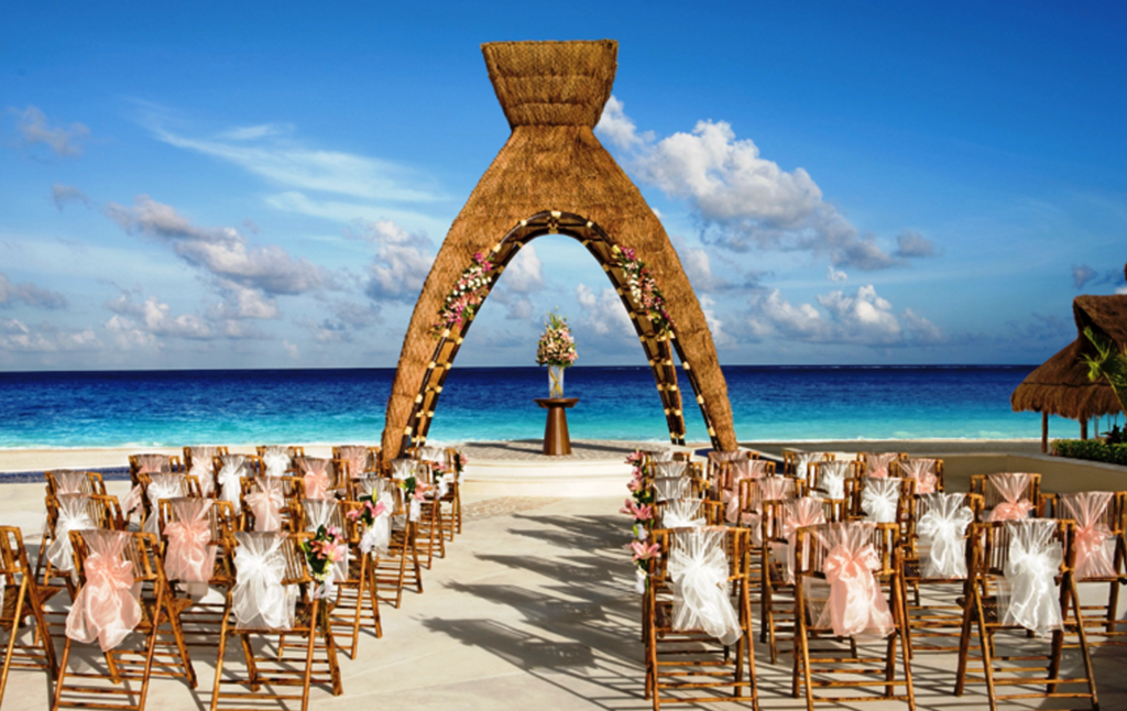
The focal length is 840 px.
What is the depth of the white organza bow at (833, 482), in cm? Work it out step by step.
Endpoints: (836, 460), (836, 499)
Real size: about 32.4 cm
Size in the image = 499 - 460 = 39 px
Distance = focal length * real size / size in the image = 840 * 32.4 / 39 = 697.8 cm
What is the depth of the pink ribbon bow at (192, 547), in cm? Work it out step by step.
Endpoints: (200, 519), (200, 583)
Real size: about 35.9 cm
Size in the image = 583 - 519 = 64 px
Distance = focal length * real size / size in the image = 840 * 35.9 / 64 = 471.2 cm
